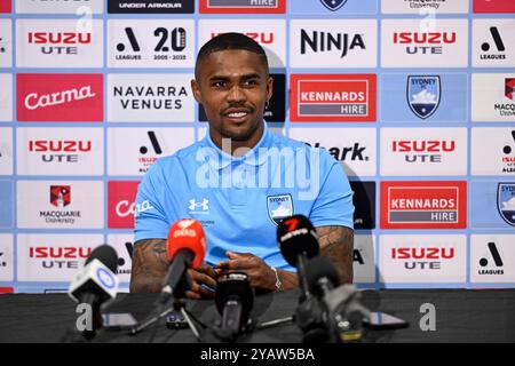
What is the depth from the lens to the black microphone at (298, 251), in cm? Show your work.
Edges: (285, 217), (308, 296)
Actual span parallel to the image plane: about 13.1 cm
Span in the image = sqrt((308 - 285)^2 + (296 - 217)^2) = 82 px
Focal length: about 1290 px
Distance = focal length * actual span / span in the image = 1290 * 13.1 / 82 = 206.1 cm
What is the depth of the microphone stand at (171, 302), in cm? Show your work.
Edges: (130, 328), (204, 328)
Actual span parallel to the image plane: about 11.7 cm
Span in the image = 204 - 130 = 74 px
Distance = focal length * actual span / span in the image = 1290 * 11.7 / 74 = 204.0 cm
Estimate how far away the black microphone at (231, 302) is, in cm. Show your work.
Edges: (234, 273), (234, 339)
Actual span parallel to the image plane: about 10.7 cm
Span in the image = 339 - 273 = 66 px
Distance = focal length * actual span / span in the image = 1290 * 10.7 / 66 = 209.1 cm
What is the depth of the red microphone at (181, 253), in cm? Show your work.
Edges: (182, 219), (176, 296)
Actual span parallel to the image plane: about 12.4 cm
Span in the image = sqrt((182 - 176)^2 + (296 - 219)^2) = 77 px
Distance = focal length * actual span / span in the image = 1290 * 12.4 / 77 = 207.7 cm
